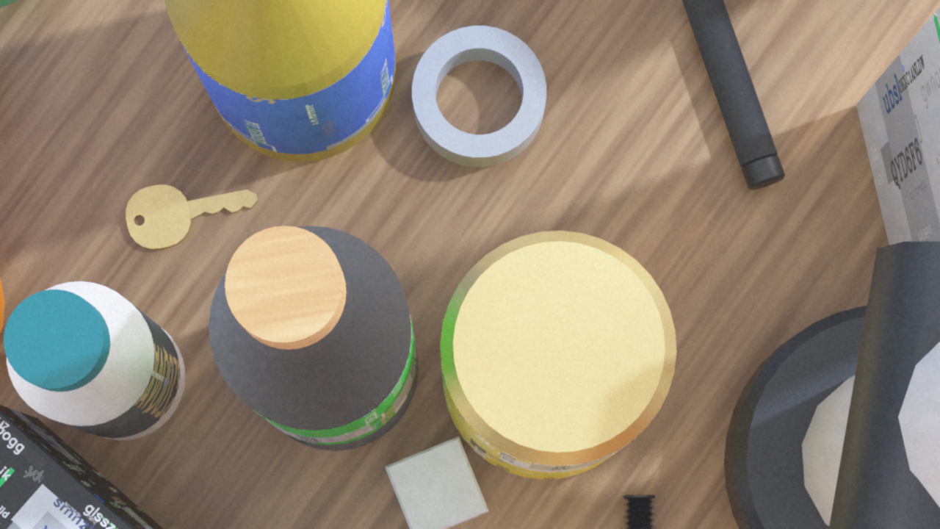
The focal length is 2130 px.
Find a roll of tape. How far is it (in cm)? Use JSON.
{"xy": [485, 50], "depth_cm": 77.2}
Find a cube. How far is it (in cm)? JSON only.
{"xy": [437, 487], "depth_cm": 73.8}
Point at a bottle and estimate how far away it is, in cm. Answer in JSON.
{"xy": [93, 361], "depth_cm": 63.9}
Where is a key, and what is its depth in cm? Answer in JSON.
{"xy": [175, 213], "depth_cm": 77.6}
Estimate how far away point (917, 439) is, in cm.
54.4
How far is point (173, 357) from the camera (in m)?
0.74
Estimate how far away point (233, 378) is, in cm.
62.5
